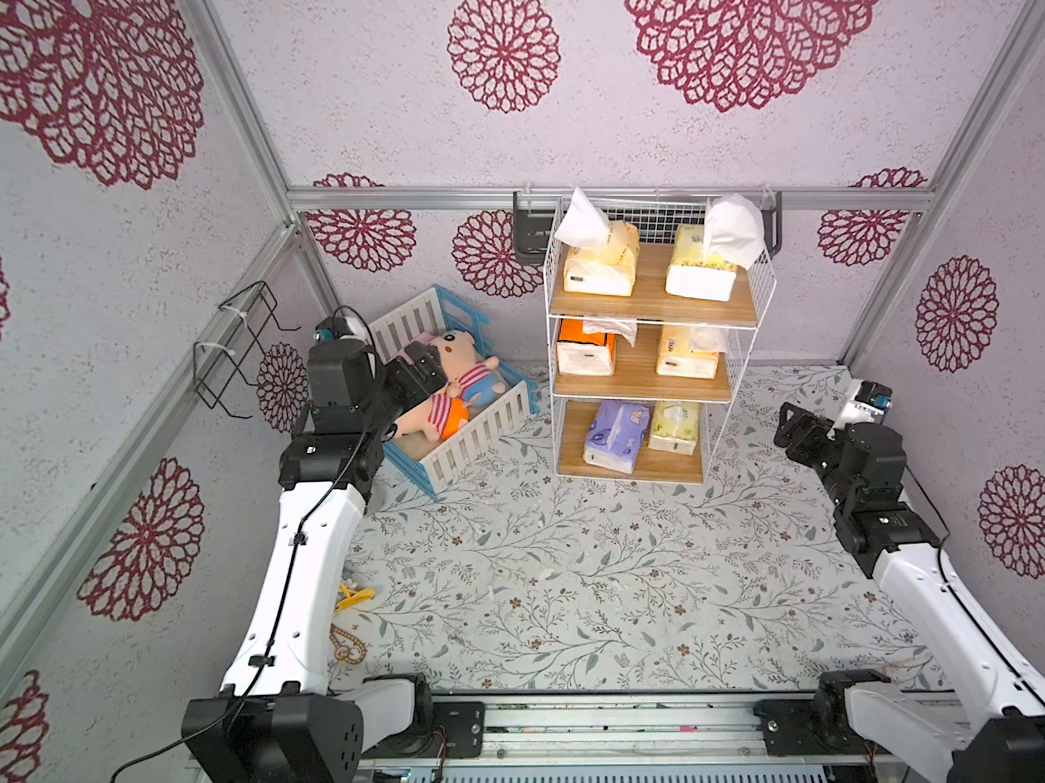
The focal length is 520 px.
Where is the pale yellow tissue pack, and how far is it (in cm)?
(693, 351), 83.7 cm
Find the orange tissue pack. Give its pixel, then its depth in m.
(585, 346), 0.831 m
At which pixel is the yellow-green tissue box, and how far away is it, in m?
(706, 258), 0.717 m
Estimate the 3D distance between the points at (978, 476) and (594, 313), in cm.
72.8
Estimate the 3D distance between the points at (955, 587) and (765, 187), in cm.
72.6
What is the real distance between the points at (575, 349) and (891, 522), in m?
0.493
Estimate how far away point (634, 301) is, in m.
0.749
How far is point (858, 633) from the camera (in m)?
0.853
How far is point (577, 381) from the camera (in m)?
0.872
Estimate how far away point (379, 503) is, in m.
0.988
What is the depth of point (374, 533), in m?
0.964
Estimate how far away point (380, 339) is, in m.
1.051
